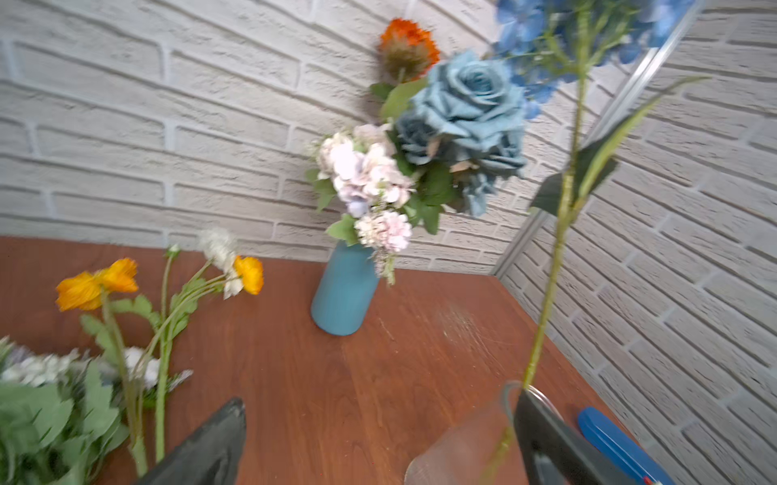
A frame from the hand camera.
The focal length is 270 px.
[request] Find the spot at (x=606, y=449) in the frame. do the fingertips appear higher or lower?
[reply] Higher.
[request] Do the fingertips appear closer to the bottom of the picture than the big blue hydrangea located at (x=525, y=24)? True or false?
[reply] True.
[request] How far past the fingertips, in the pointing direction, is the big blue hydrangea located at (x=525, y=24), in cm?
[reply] ~25.0 cm.
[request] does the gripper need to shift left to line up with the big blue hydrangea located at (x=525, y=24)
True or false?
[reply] False.
